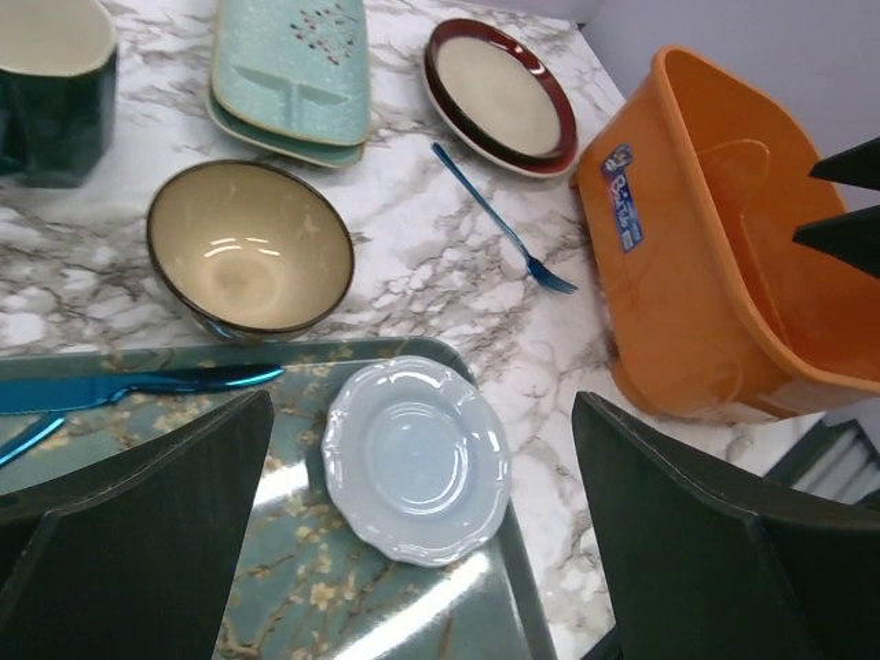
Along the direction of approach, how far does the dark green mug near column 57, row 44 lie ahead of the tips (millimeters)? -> Approx. 222 millimeters
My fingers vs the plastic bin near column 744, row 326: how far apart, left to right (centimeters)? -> Right: 24.0 centimeters
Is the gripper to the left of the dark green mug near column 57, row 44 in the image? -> Nope
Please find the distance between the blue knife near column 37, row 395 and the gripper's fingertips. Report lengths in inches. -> Approx. 10.6 inches
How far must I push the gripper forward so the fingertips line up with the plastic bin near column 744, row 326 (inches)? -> Approx. 7.5 inches
